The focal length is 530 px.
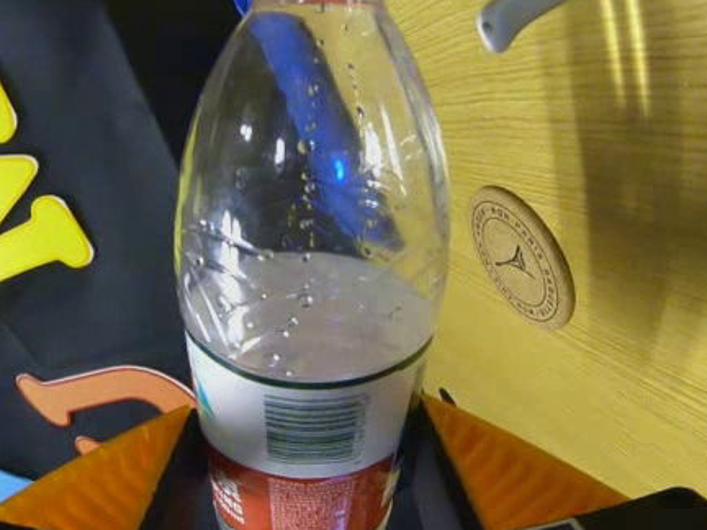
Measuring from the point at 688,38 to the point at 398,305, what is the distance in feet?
0.442

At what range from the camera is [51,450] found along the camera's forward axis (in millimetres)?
712

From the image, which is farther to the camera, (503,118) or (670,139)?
(503,118)

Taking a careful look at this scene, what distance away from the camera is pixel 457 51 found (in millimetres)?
261

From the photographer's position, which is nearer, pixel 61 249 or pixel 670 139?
pixel 670 139

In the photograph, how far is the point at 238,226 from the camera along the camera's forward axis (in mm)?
90

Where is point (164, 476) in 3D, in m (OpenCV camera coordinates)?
(-0.041, 0.056, 0.105)

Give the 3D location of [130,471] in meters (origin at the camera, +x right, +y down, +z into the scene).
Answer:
(-0.049, 0.056, 0.104)

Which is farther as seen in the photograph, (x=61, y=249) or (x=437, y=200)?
(x=61, y=249)

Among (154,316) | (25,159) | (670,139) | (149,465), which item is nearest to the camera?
(149,465)

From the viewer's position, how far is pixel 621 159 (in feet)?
0.634

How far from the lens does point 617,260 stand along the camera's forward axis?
22.9 centimetres

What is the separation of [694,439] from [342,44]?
0.914 feet

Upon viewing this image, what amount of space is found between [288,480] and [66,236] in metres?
0.589

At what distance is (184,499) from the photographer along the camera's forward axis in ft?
0.349

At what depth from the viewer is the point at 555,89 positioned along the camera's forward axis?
0.675 feet

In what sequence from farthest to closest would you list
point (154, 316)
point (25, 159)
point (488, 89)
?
point (154, 316)
point (25, 159)
point (488, 89)

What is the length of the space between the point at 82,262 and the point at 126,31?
1.091 ft

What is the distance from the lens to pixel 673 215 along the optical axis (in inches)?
7.09

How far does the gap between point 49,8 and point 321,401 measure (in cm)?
65.0

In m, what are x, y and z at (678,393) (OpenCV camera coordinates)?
(0.167, 0.081, 0.226)

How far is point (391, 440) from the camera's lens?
4.73 inches

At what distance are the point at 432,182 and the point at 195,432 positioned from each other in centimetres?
9.6
